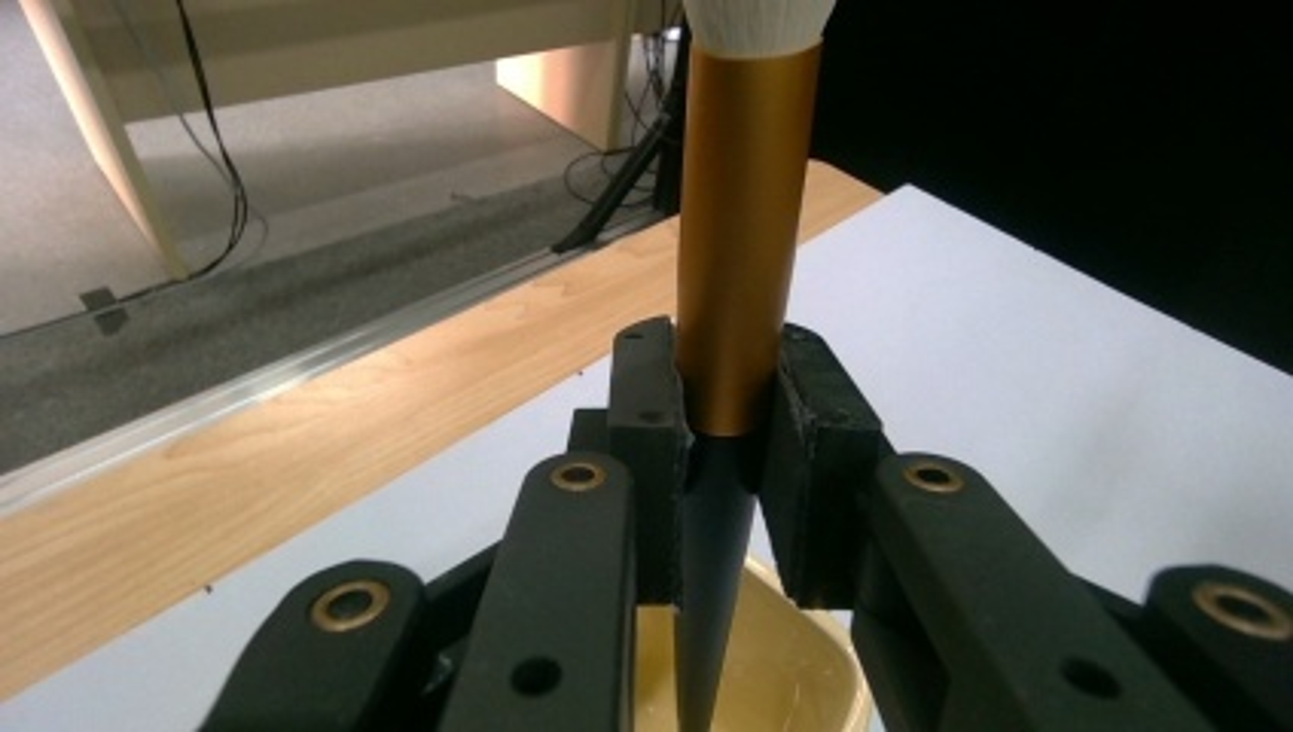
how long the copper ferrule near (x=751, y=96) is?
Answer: 4.8 cm
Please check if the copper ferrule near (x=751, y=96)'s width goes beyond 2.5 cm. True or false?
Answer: false
